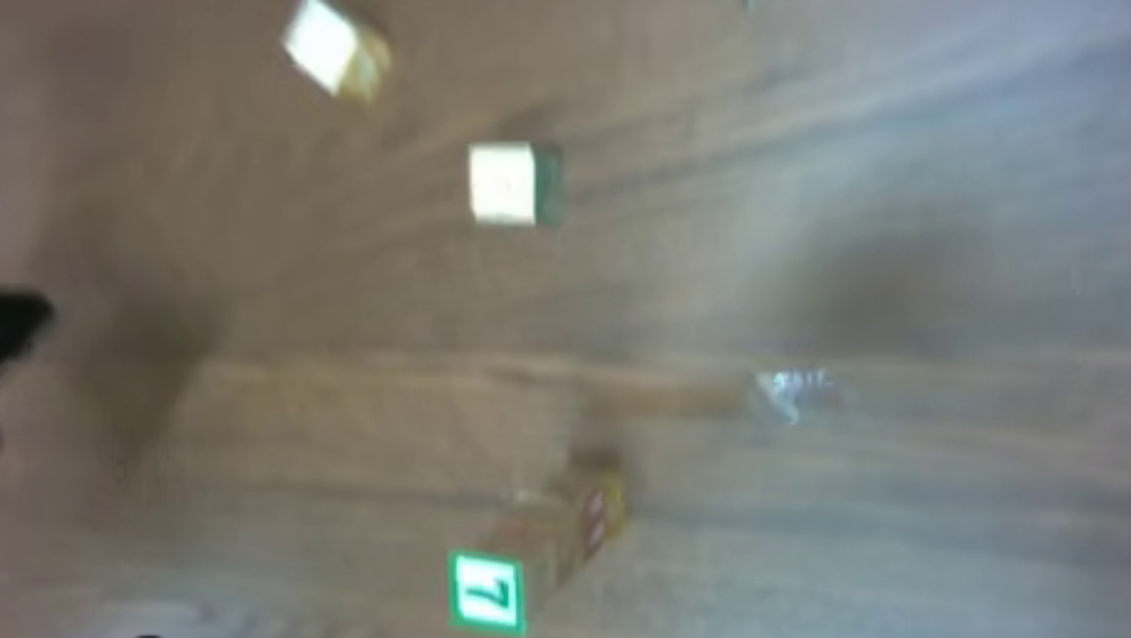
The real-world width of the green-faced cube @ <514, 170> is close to 0.04 m.
